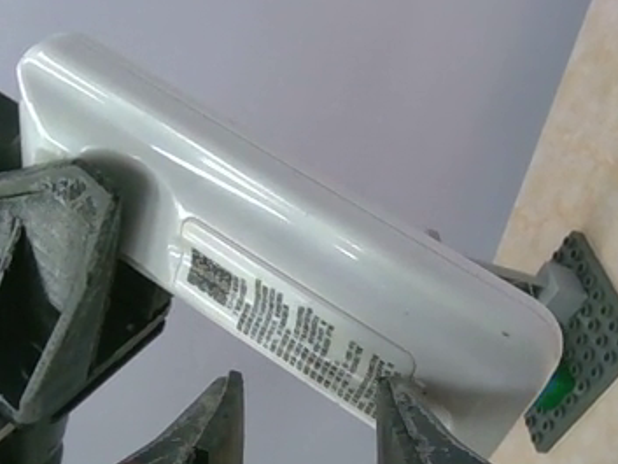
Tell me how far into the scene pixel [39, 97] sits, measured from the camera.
approx. 0.167 metres
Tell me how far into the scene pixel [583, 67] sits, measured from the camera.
approx. 0.667 metres
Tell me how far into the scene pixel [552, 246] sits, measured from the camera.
approx. 0.642 metres
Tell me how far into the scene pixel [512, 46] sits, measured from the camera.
approx. 0.727 metres
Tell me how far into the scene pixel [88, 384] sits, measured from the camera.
approx. 0.209 metres
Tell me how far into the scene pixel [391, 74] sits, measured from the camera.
approx. 0.710 metres
